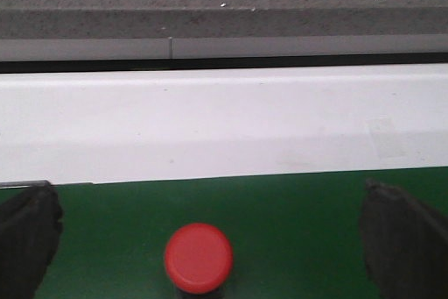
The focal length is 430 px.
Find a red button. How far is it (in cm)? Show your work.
Pixel: (199, 254)
Edge pixels: (198, 223), (198, 293)
Size in pixels = 293 - 223 = 70 px
Actual size ≈ 4.0 cm
Distance = focal length · actual size / size in pixels = 430 · 4.0 / 70 = 24.6 cm
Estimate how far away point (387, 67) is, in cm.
50.5
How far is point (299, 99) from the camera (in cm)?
47.2
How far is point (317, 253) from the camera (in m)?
0.313
